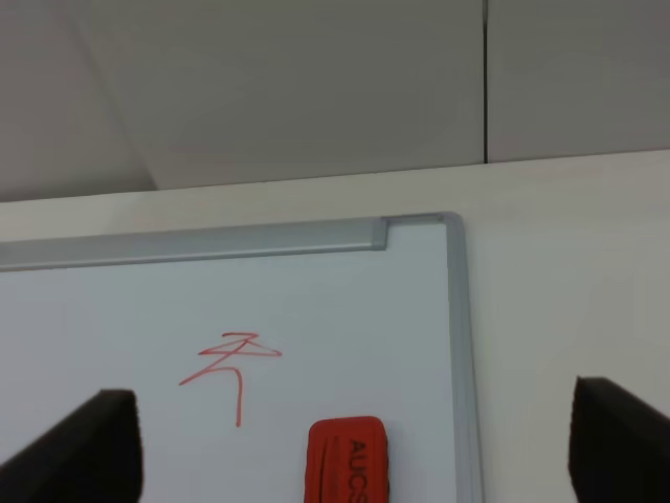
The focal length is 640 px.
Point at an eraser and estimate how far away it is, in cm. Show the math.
Position in the image: (349, 465)
Endpoints: (307, 459), (387, 459)
Span in the image = 387 − 307 = 80 px
Actual span ≈ 5.8 cm
Distance from the camera = focal length × actual span / span in the image = 640 × 5.8 / 80 = 46.4 cm
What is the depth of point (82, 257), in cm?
69.1
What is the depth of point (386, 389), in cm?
51.0
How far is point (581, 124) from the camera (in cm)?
66.7
